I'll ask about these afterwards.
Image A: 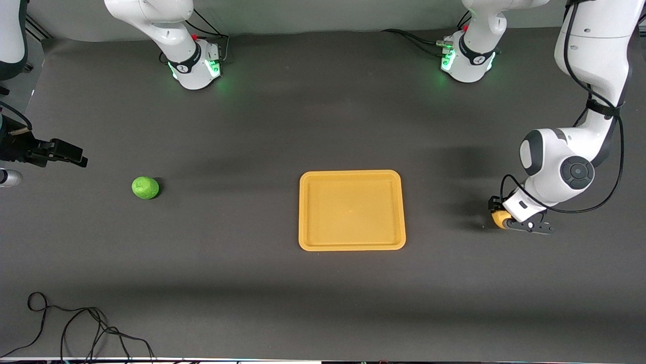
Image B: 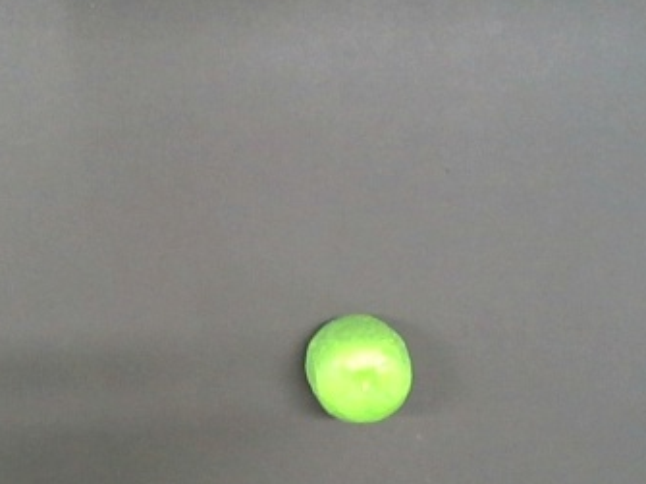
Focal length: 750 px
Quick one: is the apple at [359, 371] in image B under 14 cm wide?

Yes

